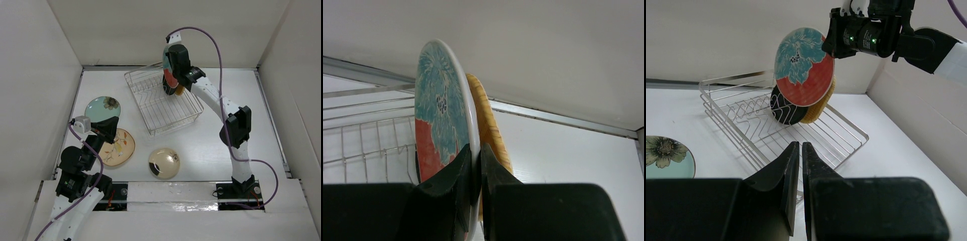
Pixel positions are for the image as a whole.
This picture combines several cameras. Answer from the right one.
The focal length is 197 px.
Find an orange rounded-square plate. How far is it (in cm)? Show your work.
Location: (818, 110)
Endpoints: (806, 123), (835, 79)
Apparent size = sqrt((835 - 806)**2 + (123 - 79)**2) = 53 px
Physical size ~ 16.4 cm
Depth = focal length * physical size / apparent size = 197 * 16.4 / 53 = 61.0 cm
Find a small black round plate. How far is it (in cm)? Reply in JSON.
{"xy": [784, 111], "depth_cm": 63.0}
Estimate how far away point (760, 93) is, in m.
0.753
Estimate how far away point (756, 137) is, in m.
0.577
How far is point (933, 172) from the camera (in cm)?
74.0
